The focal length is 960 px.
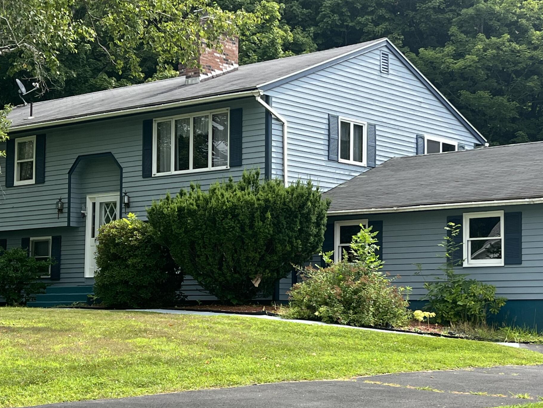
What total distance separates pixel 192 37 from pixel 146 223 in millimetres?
6291

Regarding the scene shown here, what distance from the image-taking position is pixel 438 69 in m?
44.7

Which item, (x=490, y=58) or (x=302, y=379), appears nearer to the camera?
(x=302, y=379)

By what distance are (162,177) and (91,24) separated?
744cm

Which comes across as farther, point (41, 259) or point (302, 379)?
point (41, 259)

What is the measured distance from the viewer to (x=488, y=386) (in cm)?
1166

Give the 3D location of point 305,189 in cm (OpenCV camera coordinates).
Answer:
(75, -31, 2119)

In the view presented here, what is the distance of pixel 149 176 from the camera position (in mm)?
26244

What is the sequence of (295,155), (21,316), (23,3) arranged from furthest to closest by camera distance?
(295,155)
(21,316)
(23,3)

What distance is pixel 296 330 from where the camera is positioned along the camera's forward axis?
1709cm

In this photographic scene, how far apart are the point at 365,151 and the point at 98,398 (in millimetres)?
17686

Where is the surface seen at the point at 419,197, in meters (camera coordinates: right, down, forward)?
(3.50, -0.15, 22.75)

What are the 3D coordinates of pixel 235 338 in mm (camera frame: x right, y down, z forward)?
(-583, 2164, 15503)

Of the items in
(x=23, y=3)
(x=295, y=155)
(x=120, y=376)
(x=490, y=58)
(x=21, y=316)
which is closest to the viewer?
(x=120, y=376)

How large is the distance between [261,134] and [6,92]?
24.0 metres

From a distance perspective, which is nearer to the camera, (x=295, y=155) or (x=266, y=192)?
(x=266, y=192)

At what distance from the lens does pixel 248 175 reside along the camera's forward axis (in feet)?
72.1

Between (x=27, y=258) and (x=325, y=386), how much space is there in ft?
59.7

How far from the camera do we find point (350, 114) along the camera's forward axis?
1061 inches

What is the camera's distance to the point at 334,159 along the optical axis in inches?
1032

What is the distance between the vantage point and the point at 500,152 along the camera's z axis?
25766 mm

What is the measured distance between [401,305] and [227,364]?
726cm

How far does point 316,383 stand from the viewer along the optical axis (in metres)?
11.9
